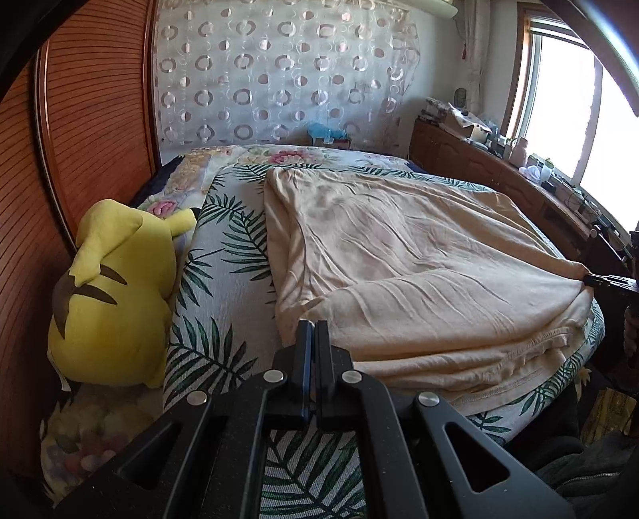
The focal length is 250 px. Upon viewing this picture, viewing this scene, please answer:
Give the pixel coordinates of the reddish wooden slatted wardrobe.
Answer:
(92,120)

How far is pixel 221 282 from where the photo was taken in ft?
0.648

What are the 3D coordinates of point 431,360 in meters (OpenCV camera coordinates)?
(0.070, 0.054, 0.128)

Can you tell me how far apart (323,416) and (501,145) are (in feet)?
6.918

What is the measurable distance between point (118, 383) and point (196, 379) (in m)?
0.255

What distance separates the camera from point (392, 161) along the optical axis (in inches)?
53.85

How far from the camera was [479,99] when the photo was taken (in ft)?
4.521

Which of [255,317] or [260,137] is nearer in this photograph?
[255,317]

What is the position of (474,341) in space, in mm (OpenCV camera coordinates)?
(109, 49, 137)

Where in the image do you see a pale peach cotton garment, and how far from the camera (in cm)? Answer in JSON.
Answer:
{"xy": [399, 256], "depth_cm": 23.7}

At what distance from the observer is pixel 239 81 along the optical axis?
1.415 m

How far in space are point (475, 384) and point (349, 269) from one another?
14.0 centimetres

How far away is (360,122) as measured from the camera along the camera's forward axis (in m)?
1.811

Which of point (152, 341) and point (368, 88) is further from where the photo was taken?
point (368, 88)

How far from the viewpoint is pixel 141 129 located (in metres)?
0.761

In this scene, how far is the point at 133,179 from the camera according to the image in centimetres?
76.9

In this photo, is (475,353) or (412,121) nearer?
(475,353)

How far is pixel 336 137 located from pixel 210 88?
1088 mm

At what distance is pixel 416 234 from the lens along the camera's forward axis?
0.274 m
